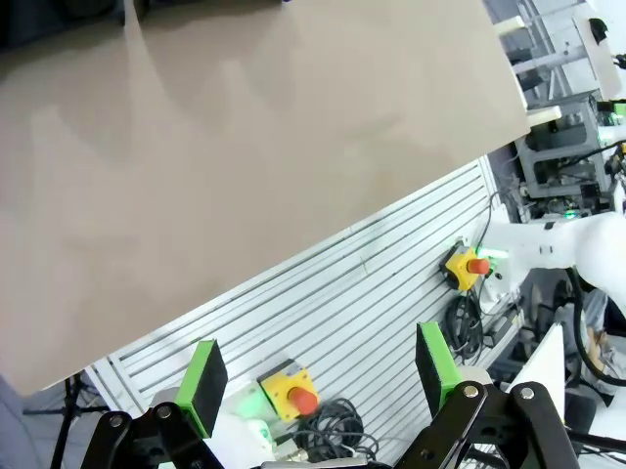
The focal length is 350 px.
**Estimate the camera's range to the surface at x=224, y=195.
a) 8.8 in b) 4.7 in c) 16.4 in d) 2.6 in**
c)

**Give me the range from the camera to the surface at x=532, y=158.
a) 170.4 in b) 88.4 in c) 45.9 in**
b)

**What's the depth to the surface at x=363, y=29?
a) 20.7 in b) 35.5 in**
a)

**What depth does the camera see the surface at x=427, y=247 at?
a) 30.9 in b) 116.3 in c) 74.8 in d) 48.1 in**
a)

